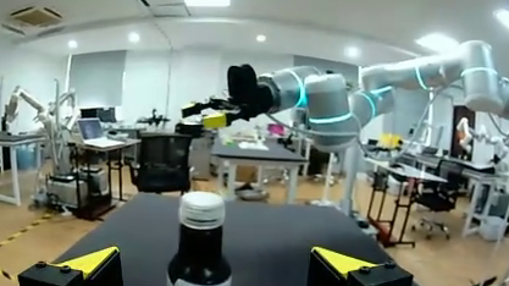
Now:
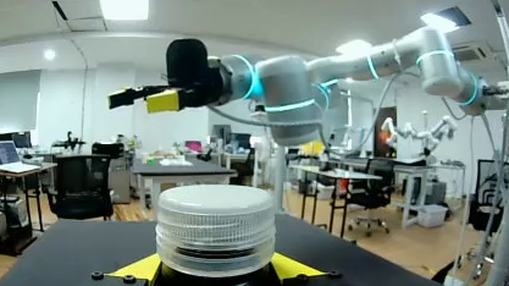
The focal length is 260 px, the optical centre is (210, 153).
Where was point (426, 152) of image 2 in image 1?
[496, 159]
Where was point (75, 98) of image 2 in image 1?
[160, 77]
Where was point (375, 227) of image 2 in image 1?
[436, 231]
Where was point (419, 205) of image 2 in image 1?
[483, 215]
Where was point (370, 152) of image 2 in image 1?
[447, 151]
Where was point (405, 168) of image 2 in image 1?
[474, 173]
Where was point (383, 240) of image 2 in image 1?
[442, 245]
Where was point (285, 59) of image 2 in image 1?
[324, 79]
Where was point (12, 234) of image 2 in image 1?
[92, 201]
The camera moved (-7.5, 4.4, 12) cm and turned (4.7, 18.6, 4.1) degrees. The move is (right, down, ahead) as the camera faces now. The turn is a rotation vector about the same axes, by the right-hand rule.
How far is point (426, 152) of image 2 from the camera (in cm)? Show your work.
Same point in image 1: (496, 159)
Lens distortion: too large to triangulate
Depth by eye ~ 300.2 cm
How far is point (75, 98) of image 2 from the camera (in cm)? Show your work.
Same point in image 1: (160, 77)
Lens distortion: too large to triangulate
Depth by eye ~ 413.4 cm
